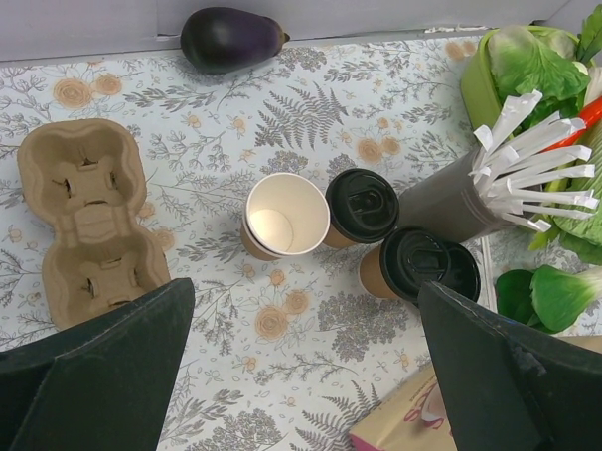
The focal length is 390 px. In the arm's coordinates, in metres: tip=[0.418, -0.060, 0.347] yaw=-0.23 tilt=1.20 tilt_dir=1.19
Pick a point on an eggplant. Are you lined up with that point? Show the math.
Eggplant: pixel (224, 40)
Where the gripper would land if lowered straight down: (208, 336)
Offset right in the image ≈ -0.017 m (measured parallel to the ground, though from here the point appears right of the landing spot)
Offset up in the image ≈ 0.340 m
Image right, in the arm's axes = (cos(yaw), sin(yaw)) = (cos(-0.23), sin(-0.23)) = (0.974, -0.228)
Image up, in the arm's axes = (-sin(yaw), cos(yaw)) = (0.228, 0.974)
Move = offset right × image right + offset up × image up = -0.017 × (0.974, -0.228) + 0.340 × (0.228, 0.974) = (0.061, 0.335) m
New position = tip + move = (0.418, -0.060) + (0.061, 0.335) = (0.479, 0.275) m
Length of the move = √(0.061² + 0.335²) = 0.341 m
Lined up (within 0.02 m)? 0.341 ≥ 0.02, so no
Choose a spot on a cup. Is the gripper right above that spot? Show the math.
Cup: pixel (285, 218)
Where the gripper would land if lowered straight down: (208, 336)
Offset right in the image ≈ 0.079 m
Offset up in the image ≈ 0.142 m
Image right, in the arm's axes = (cos(yaw), sin(yaw)) = (cos(-0.23), sin(-0.23)) = (0.974, -0.228)
Image up, in the arm's axes = (-sin(yaw), cos(yaw)) = (0.228, 0.974)
Move = offset right × image right + offset up × image up = 0.079 × (0.974, -0.228) + 0.142 × (0.228, 0.974) = (0.109, 0.120) m
New position = tip + move = (0.418, -0.060) + (0.109, 0.120) = (0.527, 0.060) m
Length of the move = √(0.109² + 0.120²) = 0.162 m
Lined up (within 0.02 m)? 0.162 ≥ 0.02, so no
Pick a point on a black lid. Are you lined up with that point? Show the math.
Black lid: pixel (363, 201)
Where the gripper would land if lowered straight down: (208, 336)
Offset right in the image ≈ 0.143 m
Offset up in the image ≈ 0.142 m
Image right, in the arm's axes = (cos(yaw), sin(yaw)) = (cos(-0.23), sin(-0.23)) = (0.974, -0.228)
Image up, in the arm's axes = (-sin(yaw), cos(yaw)) = (0.228, 0.974)
Move = offset right × image right + offset up × image up = 0.143 × (0.974, -0.228) + 0.142 × (0.228, 0.974) = (0.172, 0.106) m
New position = tip + move = (0.418, -0.060) + (0.172, 0.106) = (0.590, 0.046) m
Length of the move = √(0.172² + 0.106²) = 0.202 m
Lined up (within 0.02 m)? 0.202 ≥ 0.02, so no
